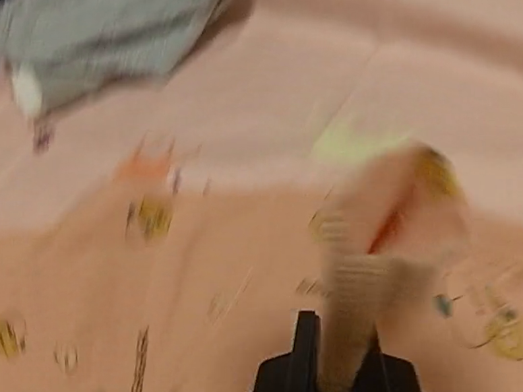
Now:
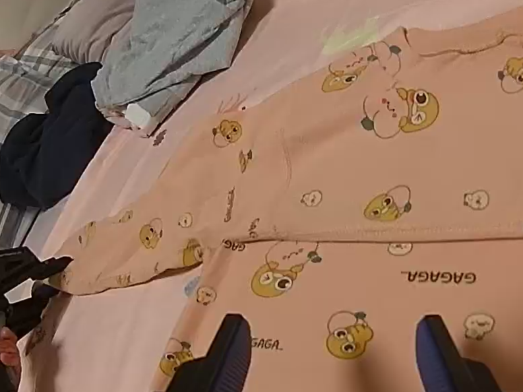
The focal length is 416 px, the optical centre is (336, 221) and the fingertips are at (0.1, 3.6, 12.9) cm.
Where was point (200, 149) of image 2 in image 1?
[105, 233]
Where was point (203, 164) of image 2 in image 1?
[105, 262]
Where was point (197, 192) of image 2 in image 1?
[89, 310]
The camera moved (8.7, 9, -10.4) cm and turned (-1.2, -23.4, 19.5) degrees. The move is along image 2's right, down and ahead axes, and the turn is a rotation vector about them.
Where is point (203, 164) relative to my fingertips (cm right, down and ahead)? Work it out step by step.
In image 1: (105, 262)
Lens distortion: too large to triangulate
Depth by eye ≈ 33.3 cm
Right of the camera ≈ -11.1 cm
Down from the camera ≈ -4.8 cm
Offset = (right, down, depth) - fingertips = (-11.1, -4.8, 33.3) - (0.1, 3.6, 12.9) = (-11.2, -8.4, 20.4) cm
Between the fingers? no
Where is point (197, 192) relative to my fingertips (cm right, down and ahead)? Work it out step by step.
In image 1: (89, 310)
Lens distortion: too large to triangulate
Depth by eye ≈ 31.8 cm
Right of the camera ≈ -11.0 cm
Down from the camera ≈ -2.3 cm
Offset = (right, down, depth) - fingertips = (-11.0, -2.3, 31.8) - (0.1, 3.6, 12.9) = (-11.1, -5.9, 18.9) cm
Between the fingers? no
